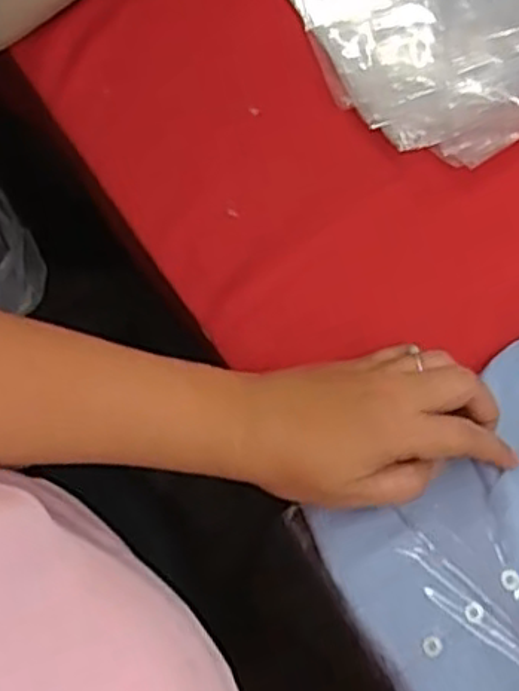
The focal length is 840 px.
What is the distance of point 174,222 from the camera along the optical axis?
1.971ft

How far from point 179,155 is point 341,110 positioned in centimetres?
12.3

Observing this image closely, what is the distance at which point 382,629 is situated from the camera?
0.478 meters

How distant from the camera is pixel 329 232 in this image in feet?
1.863

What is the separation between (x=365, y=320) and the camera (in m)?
0.565

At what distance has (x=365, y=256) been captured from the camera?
56.2 centimetres

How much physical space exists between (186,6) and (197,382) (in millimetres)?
323

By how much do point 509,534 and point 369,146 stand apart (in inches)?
10.50

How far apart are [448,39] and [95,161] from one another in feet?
0.900

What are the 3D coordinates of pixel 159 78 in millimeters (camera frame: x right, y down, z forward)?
(-74, -201, 626)

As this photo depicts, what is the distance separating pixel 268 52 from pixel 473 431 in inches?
12.52

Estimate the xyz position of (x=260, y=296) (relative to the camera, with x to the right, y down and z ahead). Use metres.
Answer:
(0.002, -0.034, 0.575)

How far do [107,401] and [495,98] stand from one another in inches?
13.10

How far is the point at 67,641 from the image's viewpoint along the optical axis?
0.972 feet

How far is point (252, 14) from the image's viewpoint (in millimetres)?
619

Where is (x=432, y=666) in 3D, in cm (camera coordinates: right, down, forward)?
(9.4, 17.0, 46.4)

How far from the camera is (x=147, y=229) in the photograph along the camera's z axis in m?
0.607

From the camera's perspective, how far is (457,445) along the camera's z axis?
0.474m
